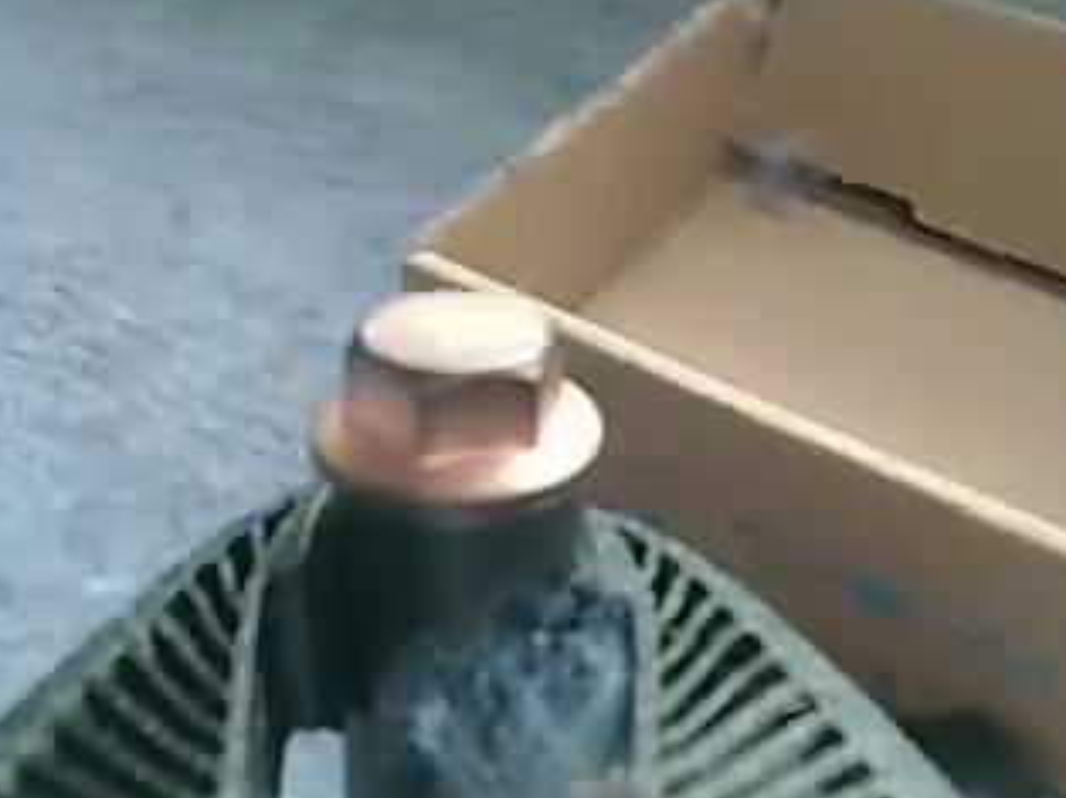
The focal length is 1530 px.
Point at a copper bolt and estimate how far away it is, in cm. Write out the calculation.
Position in the image: (460, 415)
Opposite edges: (348, 367), (600, 438)
Size in the image = √((600 - 348)² + (438 - 367)²) = 262 px
Physical size ≈ 1.9 cm
Distance = focal length × physical size / size in the image = 1530 × 1.9 / 262 = 11.1 cm
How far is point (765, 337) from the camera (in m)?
0.324
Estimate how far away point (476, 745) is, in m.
0.105
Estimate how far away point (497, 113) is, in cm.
39.5
